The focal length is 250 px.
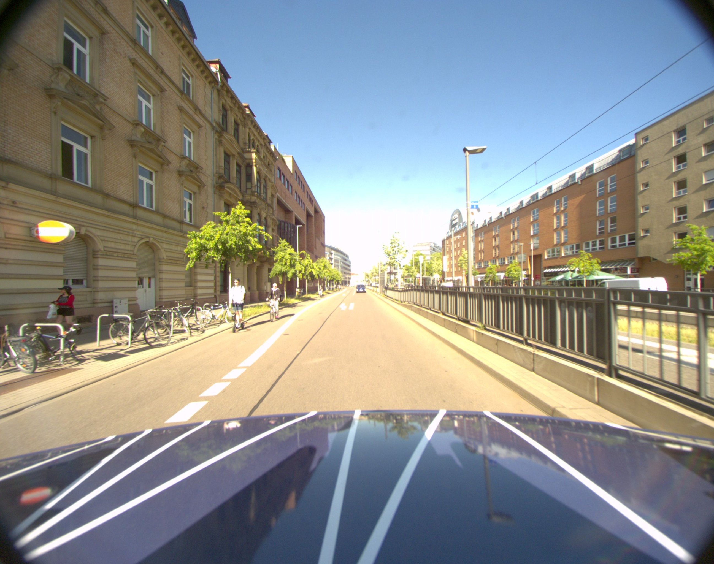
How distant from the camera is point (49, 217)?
8.29 meters

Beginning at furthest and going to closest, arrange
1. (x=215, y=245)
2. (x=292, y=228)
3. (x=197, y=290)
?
(x=292, y=228)
(x=197, y=290)
(x=215, y=245)

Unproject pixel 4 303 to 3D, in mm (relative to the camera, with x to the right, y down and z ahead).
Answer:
(-10275, 526, 7277)

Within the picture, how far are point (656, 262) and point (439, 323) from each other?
39154 millimetres

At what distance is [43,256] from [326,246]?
65045mm

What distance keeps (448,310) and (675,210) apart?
37.5 meters

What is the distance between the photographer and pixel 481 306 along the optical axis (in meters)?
5.58

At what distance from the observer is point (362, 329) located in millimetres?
9383

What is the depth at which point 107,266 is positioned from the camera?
10186 millimetres

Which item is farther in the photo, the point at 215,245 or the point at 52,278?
the point at 215,245

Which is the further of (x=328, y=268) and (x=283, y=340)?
(x=328, y=268)

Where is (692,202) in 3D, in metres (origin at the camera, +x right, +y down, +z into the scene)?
(33.69, -8.25, 25.28)

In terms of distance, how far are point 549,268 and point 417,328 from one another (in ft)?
162

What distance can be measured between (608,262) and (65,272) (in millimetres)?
53079

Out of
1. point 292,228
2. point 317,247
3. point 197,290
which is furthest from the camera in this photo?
point 317,247

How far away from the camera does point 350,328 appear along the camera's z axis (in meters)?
9.76

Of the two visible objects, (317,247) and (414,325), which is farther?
(317,247)

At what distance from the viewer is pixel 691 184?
25250 mm

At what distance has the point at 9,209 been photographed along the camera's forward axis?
24.2ft

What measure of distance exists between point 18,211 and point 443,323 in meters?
13.3

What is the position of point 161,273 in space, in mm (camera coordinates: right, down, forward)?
(-10175, -601, 12928)

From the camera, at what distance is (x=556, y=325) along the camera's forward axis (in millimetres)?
3425

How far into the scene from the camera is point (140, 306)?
40.3 ft
